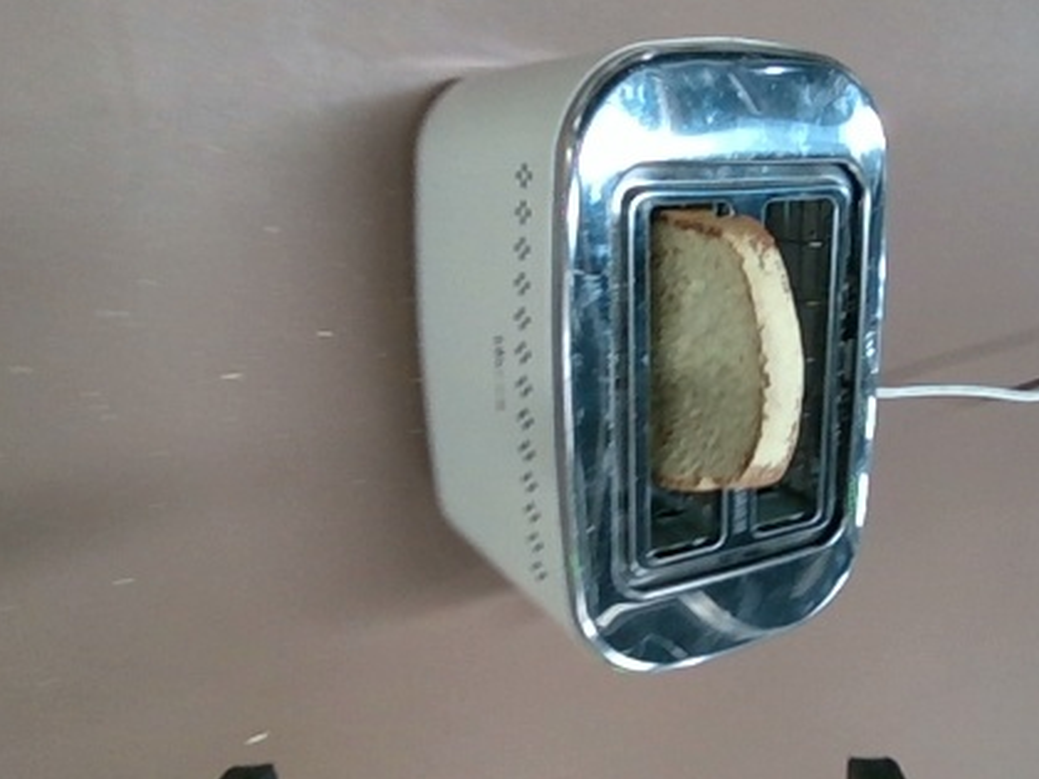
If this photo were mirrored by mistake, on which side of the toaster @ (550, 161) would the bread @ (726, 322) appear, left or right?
left
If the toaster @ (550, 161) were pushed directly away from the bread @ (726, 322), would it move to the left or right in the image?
left
